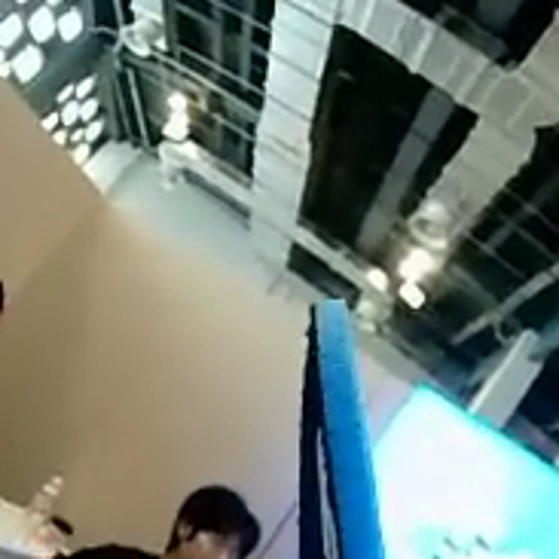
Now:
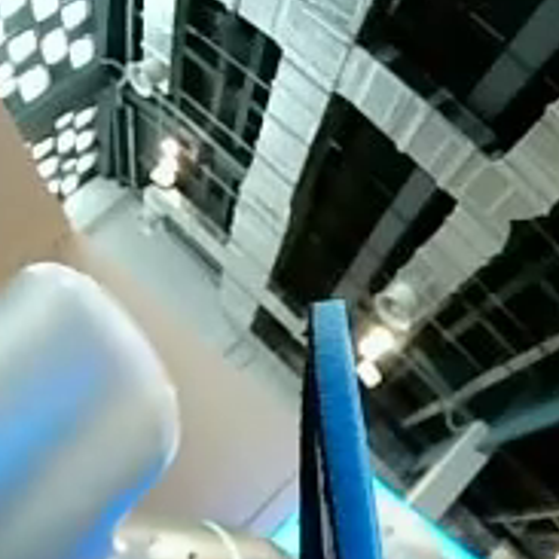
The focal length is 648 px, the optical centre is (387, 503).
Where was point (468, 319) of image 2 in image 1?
[505, 229]
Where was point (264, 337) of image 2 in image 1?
[301, 272]
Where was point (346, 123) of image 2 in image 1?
[354, 52]
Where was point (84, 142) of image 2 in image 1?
[88, 110]
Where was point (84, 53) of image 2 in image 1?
[73, 26]
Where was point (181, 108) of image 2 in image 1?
[183, 62]
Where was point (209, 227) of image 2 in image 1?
[230, 173]
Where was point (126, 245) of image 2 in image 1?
[149, 203]
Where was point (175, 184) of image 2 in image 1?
[189, 137]
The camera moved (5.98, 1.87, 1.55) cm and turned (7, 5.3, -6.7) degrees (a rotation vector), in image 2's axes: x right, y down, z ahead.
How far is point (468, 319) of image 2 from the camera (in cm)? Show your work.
Same point in image 1: (505, 229)
Lens distortion: too large to triangulate
Depth by eye ~ 647.8 cm
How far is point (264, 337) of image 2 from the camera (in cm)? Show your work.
Same point in image 1: (301, 272)
Lens distortion: too large to triangulate
Depth by eye ~ 827.3 cm
